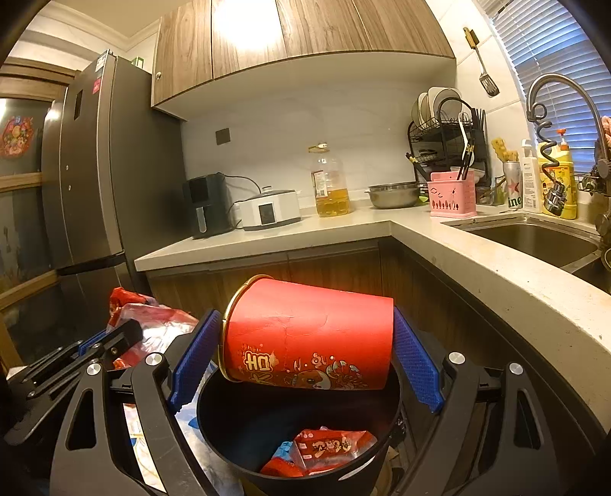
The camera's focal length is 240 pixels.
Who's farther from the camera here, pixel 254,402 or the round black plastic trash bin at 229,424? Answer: Pixel 254,402 is the farther one.
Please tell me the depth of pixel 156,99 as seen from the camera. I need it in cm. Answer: Around 82.9 cm.
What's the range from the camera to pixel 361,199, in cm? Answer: Its depth is about 122.0 cm.
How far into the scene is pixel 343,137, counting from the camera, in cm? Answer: The depth is 115.9 cm.
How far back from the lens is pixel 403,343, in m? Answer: I'd say 0.093 m.
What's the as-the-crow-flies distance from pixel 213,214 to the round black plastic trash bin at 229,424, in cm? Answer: Close to 97.3 cm.
